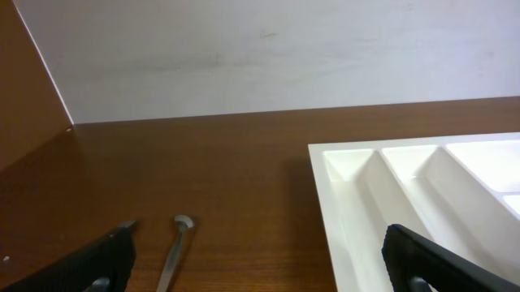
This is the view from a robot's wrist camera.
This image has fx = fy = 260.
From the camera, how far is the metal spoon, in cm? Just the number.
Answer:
34
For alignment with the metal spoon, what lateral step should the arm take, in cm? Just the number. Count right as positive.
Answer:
-10
